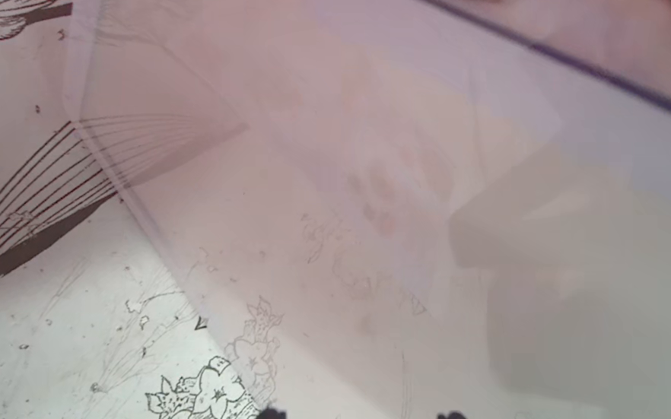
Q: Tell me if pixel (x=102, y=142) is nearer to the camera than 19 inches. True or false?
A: True
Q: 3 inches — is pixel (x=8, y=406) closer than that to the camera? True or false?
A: False
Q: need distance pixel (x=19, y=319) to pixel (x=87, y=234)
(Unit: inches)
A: 1.4 inches
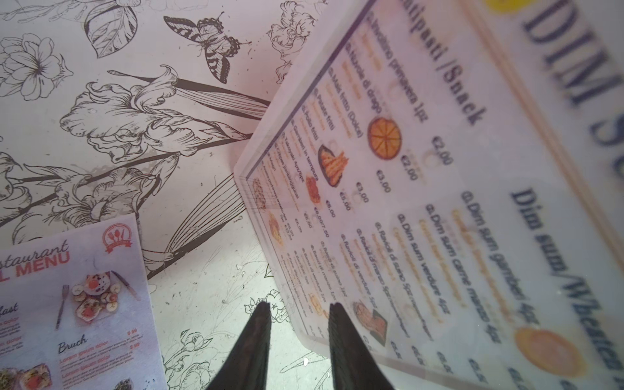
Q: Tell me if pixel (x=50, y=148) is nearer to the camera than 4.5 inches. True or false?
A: False
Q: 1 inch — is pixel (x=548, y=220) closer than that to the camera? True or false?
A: False
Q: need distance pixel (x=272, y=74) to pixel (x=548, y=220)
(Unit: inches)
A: 10.6 inches
